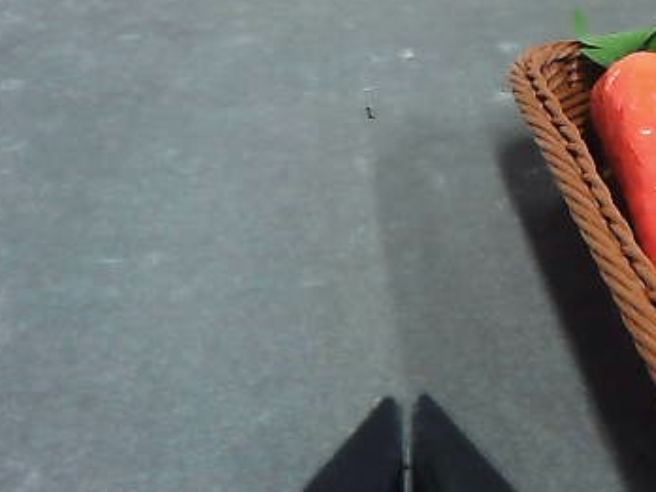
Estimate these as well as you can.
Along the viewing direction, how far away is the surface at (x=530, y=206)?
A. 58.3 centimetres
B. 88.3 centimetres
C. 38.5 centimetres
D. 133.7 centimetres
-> C
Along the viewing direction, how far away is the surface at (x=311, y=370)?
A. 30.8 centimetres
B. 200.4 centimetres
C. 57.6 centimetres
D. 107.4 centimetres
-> A
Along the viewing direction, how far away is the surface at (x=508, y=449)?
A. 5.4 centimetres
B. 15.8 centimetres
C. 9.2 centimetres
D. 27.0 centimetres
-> D
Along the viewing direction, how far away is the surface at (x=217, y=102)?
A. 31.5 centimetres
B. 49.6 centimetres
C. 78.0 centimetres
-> B
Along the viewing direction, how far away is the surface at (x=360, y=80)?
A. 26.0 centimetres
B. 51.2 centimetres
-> B
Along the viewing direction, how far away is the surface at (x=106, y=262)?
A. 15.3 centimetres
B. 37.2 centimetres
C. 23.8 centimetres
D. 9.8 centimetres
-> B
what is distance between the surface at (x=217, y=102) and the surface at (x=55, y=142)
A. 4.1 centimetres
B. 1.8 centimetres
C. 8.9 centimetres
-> C
